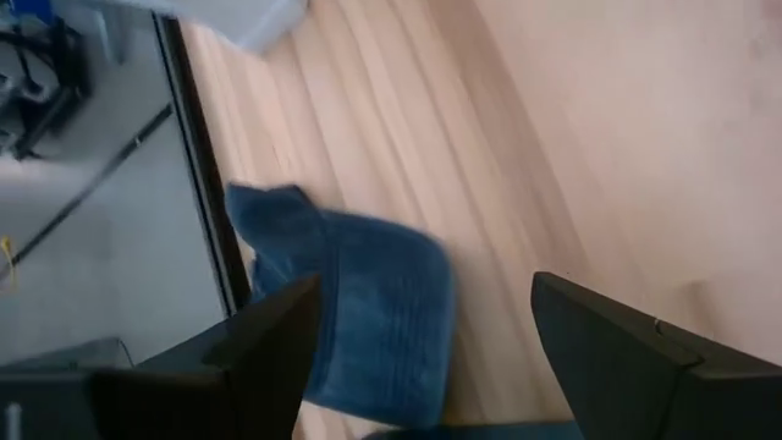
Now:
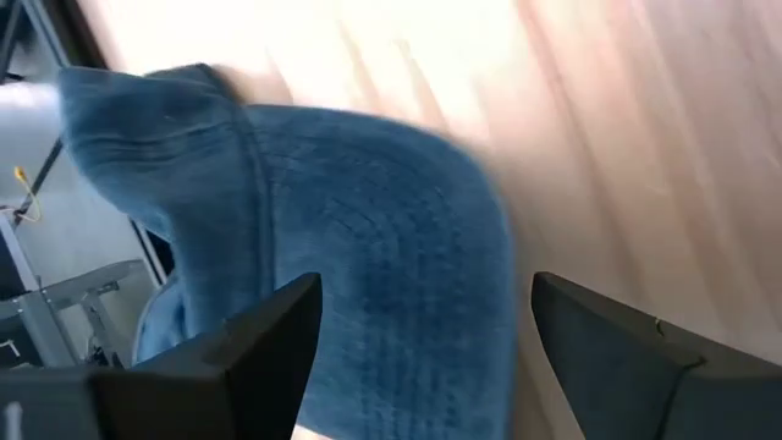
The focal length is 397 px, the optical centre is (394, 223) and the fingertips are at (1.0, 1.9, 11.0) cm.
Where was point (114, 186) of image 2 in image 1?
[264, 241]
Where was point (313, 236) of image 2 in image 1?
[361, 278]
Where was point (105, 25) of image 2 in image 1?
[223, 144]
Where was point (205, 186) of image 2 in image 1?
[305, 247]
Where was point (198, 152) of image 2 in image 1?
[299, 229]
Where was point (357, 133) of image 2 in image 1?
[382, 230]
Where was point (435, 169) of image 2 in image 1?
[421, 250]
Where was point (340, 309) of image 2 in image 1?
[372, 308]
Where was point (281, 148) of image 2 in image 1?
[343, 230]
